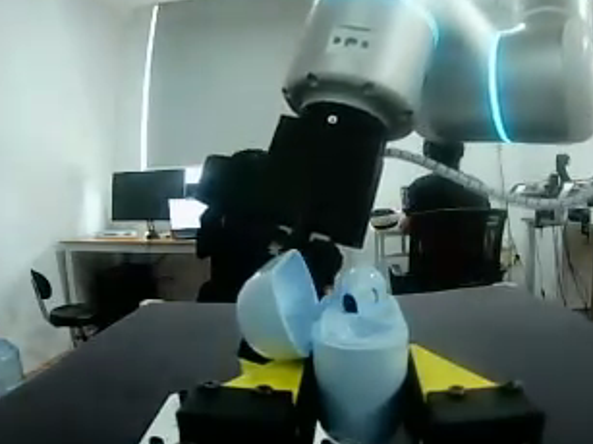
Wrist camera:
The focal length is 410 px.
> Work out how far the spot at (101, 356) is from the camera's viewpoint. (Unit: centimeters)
44.4 cm.
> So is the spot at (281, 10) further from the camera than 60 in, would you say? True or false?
True.
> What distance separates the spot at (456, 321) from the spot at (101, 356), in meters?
0.467 m.
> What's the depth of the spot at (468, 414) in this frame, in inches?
3.1 in.
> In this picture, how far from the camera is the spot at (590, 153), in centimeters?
239.8 cm.
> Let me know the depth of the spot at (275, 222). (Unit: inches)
9.3 in.
